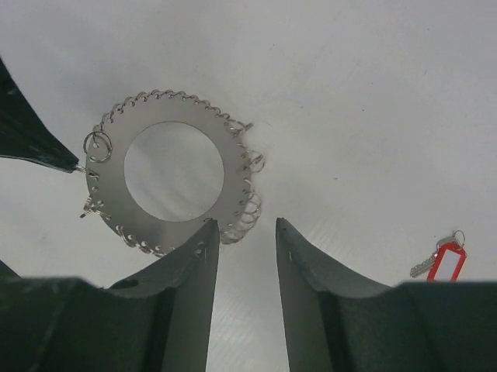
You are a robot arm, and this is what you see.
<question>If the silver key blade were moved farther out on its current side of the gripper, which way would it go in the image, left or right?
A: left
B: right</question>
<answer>B</answer>
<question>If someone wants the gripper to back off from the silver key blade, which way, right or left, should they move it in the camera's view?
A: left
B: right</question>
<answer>A</answer>
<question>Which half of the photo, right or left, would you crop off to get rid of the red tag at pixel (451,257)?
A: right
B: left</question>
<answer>A</answer>
